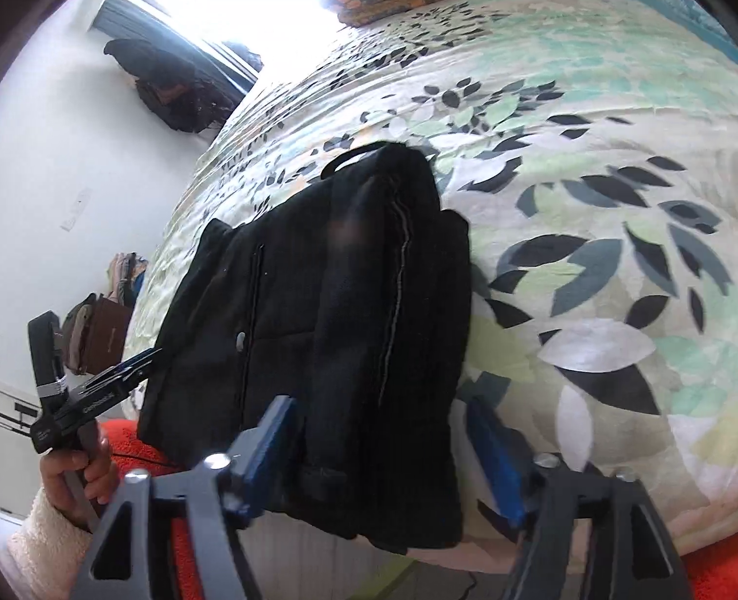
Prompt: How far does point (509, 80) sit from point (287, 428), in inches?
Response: 14.3 in

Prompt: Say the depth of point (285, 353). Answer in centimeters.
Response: 14.1 cm

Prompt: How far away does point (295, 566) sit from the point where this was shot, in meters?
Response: 0.589 m

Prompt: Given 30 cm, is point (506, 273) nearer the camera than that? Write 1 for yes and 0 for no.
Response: 1

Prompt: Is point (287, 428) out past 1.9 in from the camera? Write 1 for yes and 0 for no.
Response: 1

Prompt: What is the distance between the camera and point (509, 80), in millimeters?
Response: 235 mm

